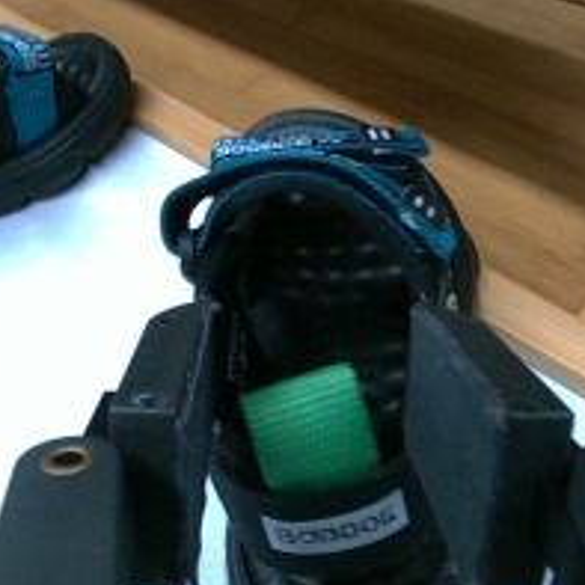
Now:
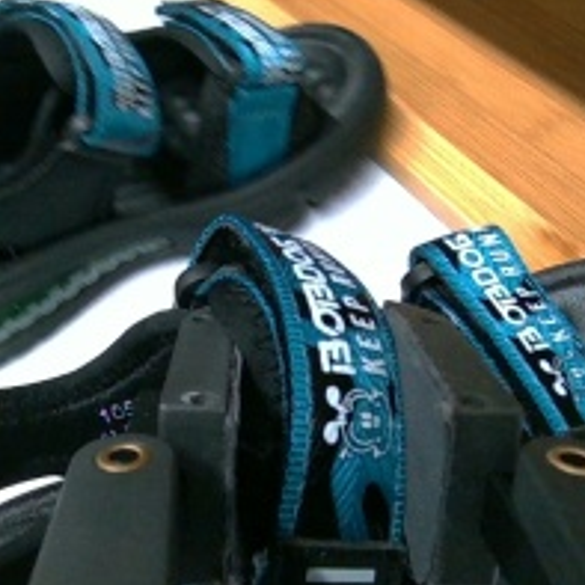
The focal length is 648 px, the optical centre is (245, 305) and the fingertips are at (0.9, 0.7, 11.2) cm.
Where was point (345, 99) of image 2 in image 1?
[96, 80]
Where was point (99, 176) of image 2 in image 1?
out of view
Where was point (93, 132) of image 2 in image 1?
out of view
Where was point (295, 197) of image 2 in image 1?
[74, 153]
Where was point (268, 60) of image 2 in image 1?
[25, 53]
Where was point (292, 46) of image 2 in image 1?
[45, 44]
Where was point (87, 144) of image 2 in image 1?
out of view
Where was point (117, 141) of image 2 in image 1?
out of view
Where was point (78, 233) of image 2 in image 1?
out of view
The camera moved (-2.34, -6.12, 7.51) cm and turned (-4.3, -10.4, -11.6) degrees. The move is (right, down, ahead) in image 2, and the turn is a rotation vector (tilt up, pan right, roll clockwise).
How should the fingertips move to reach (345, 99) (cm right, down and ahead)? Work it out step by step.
Same point in image 1: (96, 80)
Lens distortion: small
Corrected for the turn = (96, 80) rotated by (4.3, 10.4, 11.6) degrees = (266, 15)
Disparity in y = 15 - 99 = -84 px
Pixels from centre = 15 - 305 = -290 px
Depth = (focal length × move down - pixels from centre × move ahead) / disparity = (648 × (-6.12) - (-290) × 7.51) / (-84) = (-3965.76 - (-2177.9)) / (-84) = -1787.86 / (-84) = 21.3 cm
Right of the camera = (x - centre x) × depth / focal length = (345 - 245) × 21.3 / 648 = 3.3 cm
Down from the camera = (y - centre y) × depth / focal length = (99 - 305) × 21.3 / 648 = -6.8 cm
Offset = (right, down, depth) - fingertips = (3.3, -6.8, 21.3) - (0.9, 0.7, 11.2) = (2.4, -7.5, 10.1) cm
If I closed now, would that point be between the fingertips? no
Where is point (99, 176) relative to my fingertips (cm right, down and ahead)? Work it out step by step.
Same point in image 1: out of view, so can't triangulate
Depth by eye ≈ 17.8 cm
Right of the camera = (x - centre x) × depth / focal length = (99 - 245) × 17.8 / 648 = -4.0 cm
Down from the camera = (y - centre y) × depth / focal length = (176 - 305) × 17.8 / 648 = -3.5 cm
Offset = (right, down, depth) - fingertips = (-4.0, -3.5, 17.8) - (0.9, 0.7, 11.2) = (-4.9, -4.2, 6.6) cm
If I closed now, would that point be between the fingertips? no
